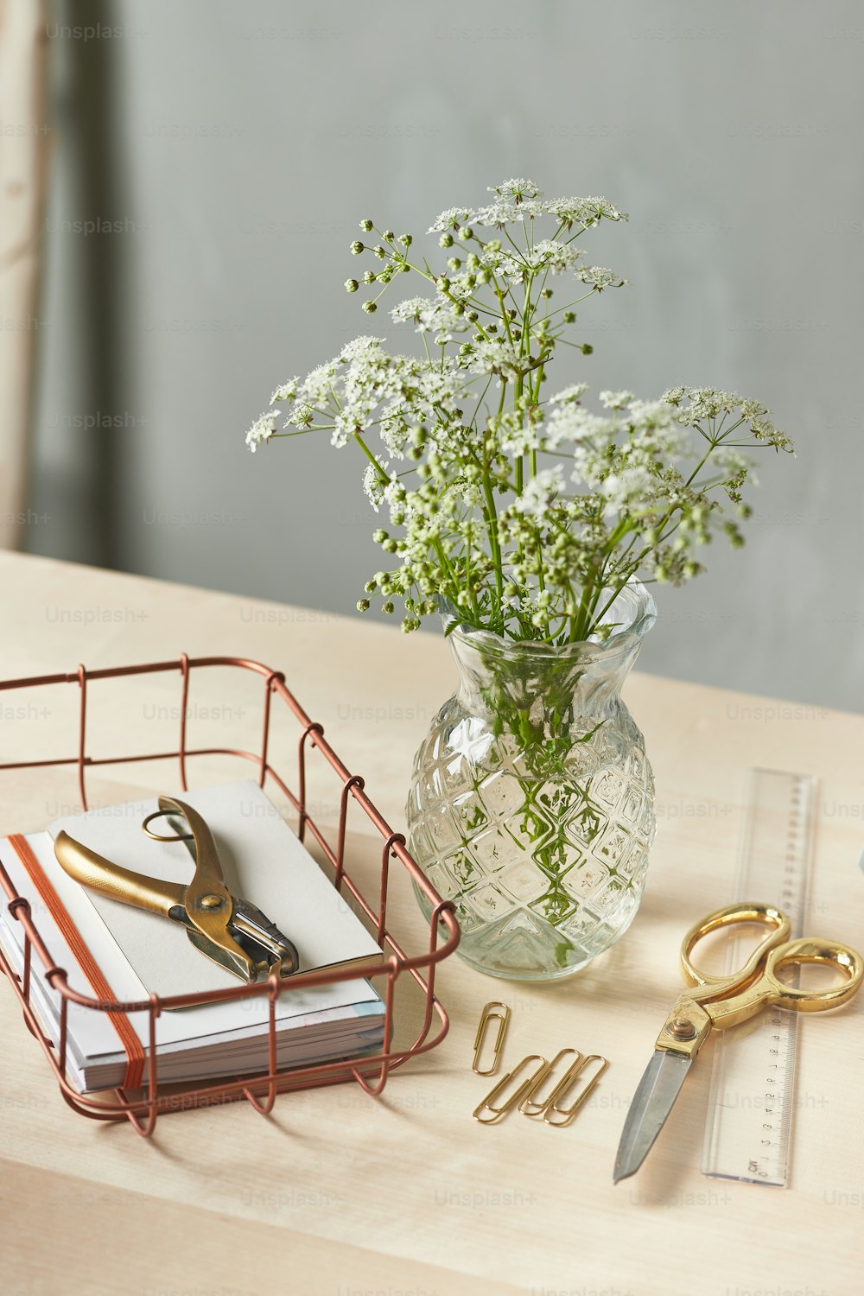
> How far are the scissor handle ring near (731, 920) and the orange elastic band near (82, 961) from each other? Answer in mm.
301
> Camera distance of the orange elastic band? Answer in mm.
803
> Answer this for the image: the scissor handle ring near (731, 920) closer to the camera than the white flower cluster? Reply YES or NO.
NO
> camera to point (42, 574) distance pls
Answer in mm.
1173
> Which is the far one, the brass hole punch near (194, 899) or point (298, 648)?
point (298, 648)
> Report the depth value at the clear glass vase near (539, 796). Answer in mm.
826
